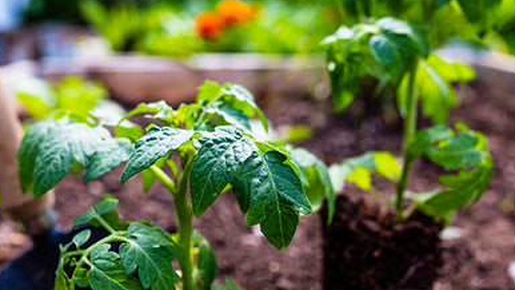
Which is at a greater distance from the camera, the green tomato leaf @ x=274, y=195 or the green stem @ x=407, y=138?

green stem

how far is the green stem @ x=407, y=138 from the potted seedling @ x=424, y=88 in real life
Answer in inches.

1.4

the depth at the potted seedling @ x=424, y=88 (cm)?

49.6

